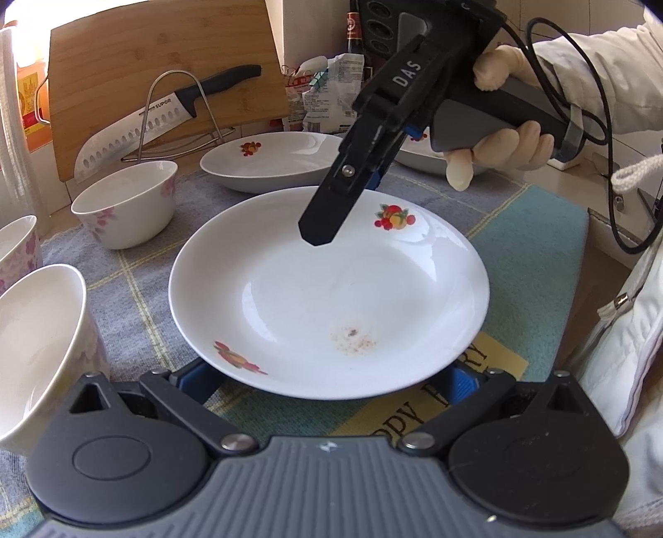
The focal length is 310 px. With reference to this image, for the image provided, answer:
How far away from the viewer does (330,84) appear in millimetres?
467

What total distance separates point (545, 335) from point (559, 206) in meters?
0.27

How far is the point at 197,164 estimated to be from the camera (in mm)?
406

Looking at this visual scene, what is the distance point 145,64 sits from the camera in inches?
11.25

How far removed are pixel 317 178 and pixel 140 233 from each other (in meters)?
0.17

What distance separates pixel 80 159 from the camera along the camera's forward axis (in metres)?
0.27

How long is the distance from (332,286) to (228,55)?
1.293 ft

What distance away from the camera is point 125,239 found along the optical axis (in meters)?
0.22

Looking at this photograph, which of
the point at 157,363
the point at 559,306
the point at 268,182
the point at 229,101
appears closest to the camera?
the point at 157,363

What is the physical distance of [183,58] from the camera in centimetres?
31.4

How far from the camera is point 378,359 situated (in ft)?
0.48

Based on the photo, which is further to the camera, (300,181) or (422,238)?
(300,181)

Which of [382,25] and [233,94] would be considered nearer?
[382,25]

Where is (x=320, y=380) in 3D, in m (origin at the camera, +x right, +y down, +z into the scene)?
(-0.004, 0.046, 0.131)

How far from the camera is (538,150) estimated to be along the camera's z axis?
0.507 feet

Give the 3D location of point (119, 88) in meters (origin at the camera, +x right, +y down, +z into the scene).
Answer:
(-0.273, -0.243, 0.276)

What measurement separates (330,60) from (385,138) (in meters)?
0.47

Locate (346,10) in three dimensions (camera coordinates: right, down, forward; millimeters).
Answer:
(34, -573, 486)

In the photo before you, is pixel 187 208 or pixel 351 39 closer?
pixel 187 208

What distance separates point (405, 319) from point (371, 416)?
0.194ft

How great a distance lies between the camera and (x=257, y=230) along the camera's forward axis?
0.20 meters

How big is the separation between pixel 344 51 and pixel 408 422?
609 mm

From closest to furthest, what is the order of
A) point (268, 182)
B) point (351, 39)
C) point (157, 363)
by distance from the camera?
point (157, 363) → point (268, 182) → point (351, 39)
